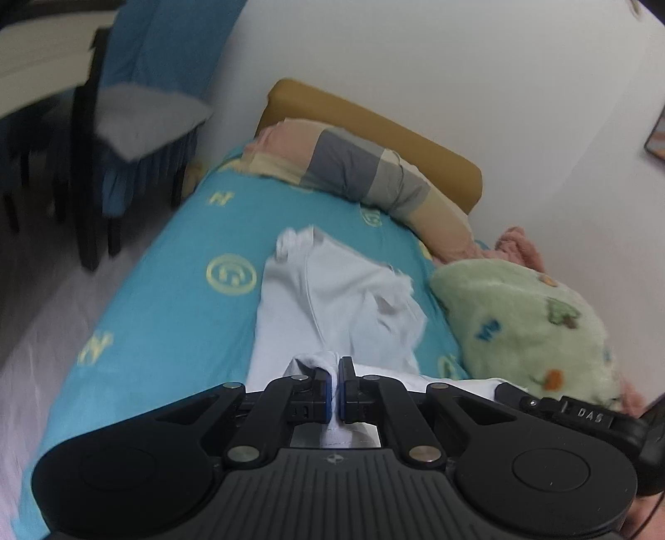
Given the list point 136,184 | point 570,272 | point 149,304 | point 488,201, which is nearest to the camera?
point 149,304

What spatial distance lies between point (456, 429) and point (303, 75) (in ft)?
3.756

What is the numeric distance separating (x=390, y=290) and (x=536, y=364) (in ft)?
0.908

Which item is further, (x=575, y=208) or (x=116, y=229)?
(x=575, y=208)

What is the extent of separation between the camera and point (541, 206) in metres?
1.104

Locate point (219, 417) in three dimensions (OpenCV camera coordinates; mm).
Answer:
(-31, 34, 74)

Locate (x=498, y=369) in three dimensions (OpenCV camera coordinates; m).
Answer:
(0.275, 0.133, 0.461)

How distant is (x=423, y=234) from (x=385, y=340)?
16.61 inches

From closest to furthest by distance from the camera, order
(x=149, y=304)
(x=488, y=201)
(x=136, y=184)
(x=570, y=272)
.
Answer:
(x=149, y=304) < (x=136, y=184) < (x=570, y=272) < (x=488, y=201)

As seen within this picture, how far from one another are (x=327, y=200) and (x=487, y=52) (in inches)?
33.35

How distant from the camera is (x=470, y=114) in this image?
92.0 cm

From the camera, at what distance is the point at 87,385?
232 mm

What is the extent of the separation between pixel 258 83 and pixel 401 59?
0.513 meters

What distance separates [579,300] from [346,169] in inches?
22.62

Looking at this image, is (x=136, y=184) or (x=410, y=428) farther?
(x=136, y=184)

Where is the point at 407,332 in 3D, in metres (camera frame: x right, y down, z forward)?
(0.105, 0.062, 0.444)

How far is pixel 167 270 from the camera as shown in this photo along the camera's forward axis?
0.375 meters

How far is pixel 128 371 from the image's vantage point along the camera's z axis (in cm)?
26.1

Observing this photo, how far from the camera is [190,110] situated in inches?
27.89

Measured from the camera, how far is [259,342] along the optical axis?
1.138ft

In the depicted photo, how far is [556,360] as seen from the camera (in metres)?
0.402

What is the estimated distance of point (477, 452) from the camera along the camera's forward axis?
0.189 feet
